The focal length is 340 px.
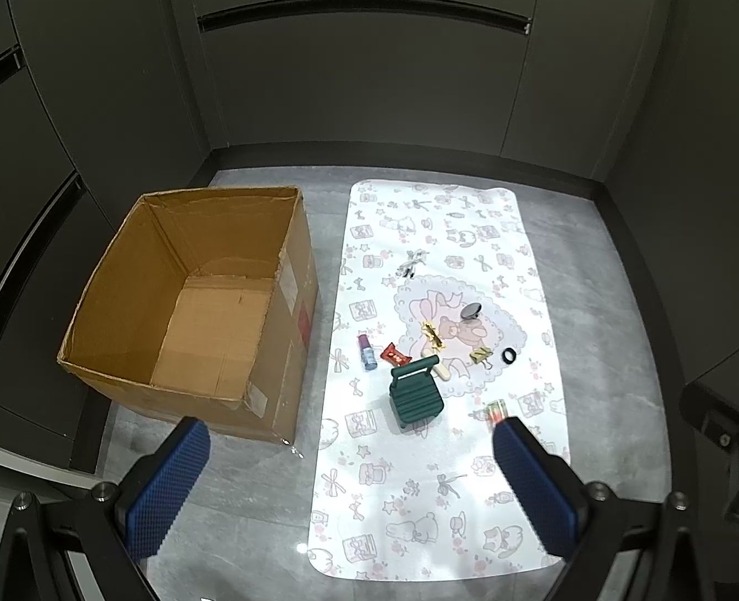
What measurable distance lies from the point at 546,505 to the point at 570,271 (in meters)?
0.690

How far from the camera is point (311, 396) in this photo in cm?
48.0

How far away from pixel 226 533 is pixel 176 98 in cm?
78.1

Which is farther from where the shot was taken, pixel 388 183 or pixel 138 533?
pixel 388 183

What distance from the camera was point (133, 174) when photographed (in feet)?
1.447

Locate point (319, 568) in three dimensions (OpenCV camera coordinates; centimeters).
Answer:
(-6.1, 35.5, 33.7)

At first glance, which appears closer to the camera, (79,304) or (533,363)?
(79,304)

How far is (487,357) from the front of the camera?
51.9cm

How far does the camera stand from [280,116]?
635 mm

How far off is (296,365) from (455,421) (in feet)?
0.808

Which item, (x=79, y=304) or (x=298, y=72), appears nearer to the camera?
(x=79, y=304)

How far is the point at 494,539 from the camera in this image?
14.14 inches

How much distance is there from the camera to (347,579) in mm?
331

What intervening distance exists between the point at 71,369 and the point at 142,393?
0.361 ft

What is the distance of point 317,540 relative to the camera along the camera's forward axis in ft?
1.184

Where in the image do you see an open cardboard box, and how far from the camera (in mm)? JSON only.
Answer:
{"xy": [136, 293], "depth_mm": 429}

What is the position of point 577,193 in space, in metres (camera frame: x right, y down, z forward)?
(0.578, -0.300, 0.765)

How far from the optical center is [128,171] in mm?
425
